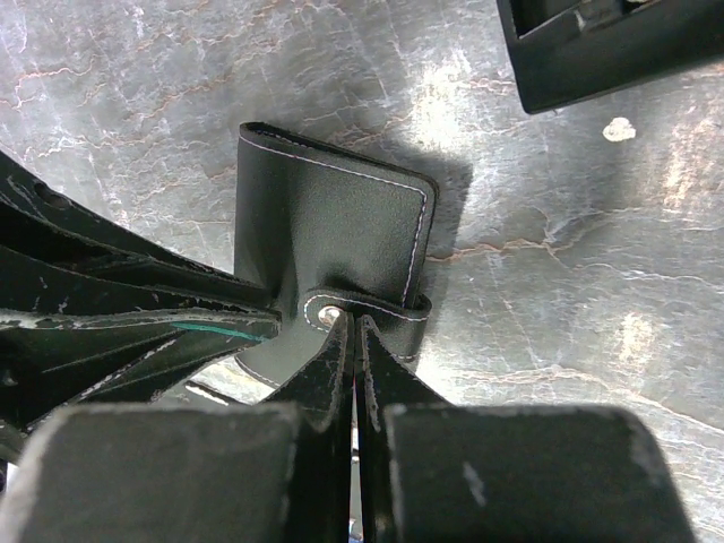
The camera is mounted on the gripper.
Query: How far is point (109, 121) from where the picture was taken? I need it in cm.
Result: I'd say 20 centimeters.
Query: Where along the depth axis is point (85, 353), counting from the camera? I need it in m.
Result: Roughly 0.13 meters.
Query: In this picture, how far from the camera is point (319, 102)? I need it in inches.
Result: About 6 inches.
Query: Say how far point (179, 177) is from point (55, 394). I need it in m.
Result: 0.10 meters or so.
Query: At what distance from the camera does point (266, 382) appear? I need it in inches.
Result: That's 8 inches.
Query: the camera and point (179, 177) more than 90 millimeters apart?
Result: yep
